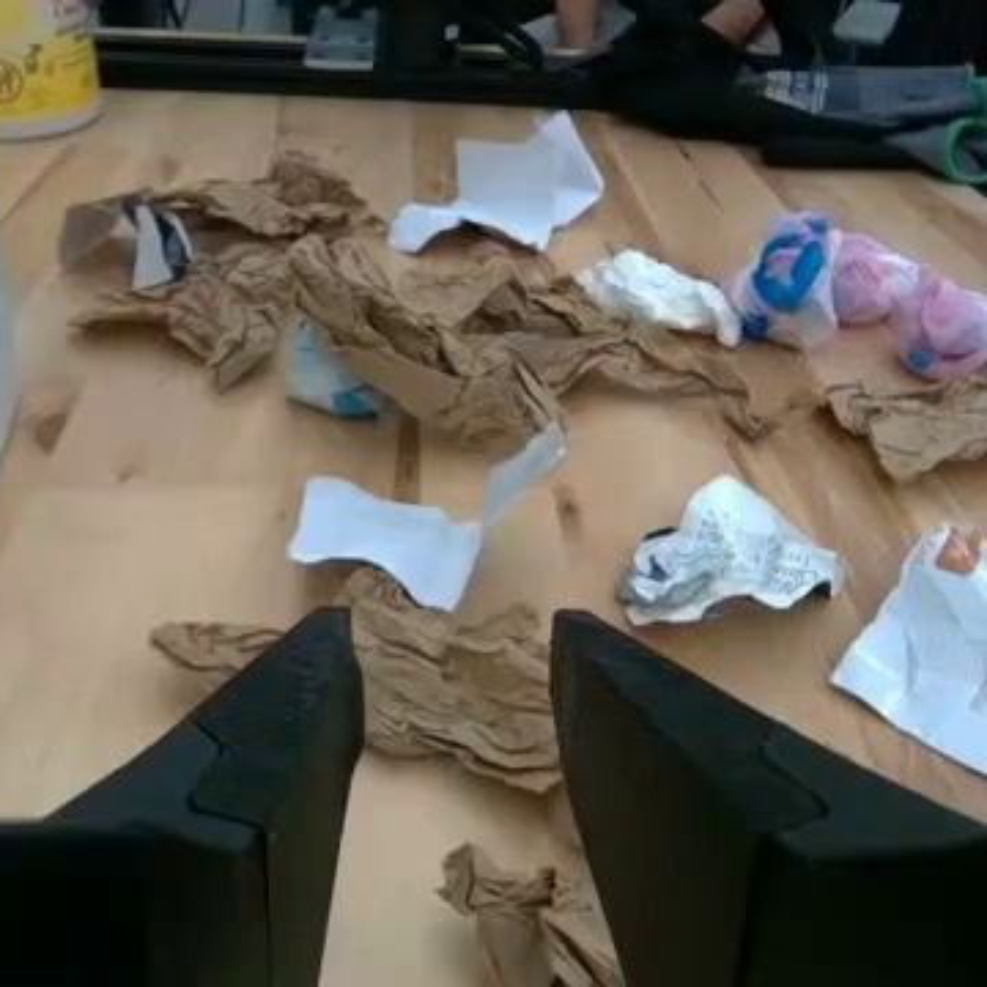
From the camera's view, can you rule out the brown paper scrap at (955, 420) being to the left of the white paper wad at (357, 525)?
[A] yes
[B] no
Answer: [A] yes
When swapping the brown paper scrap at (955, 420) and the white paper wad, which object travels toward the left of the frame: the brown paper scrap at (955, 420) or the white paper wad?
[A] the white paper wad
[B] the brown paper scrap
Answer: [B] the brown paper scrap
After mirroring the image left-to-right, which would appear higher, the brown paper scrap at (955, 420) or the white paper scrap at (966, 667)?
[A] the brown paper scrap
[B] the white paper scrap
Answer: [A] the brown paper scrap
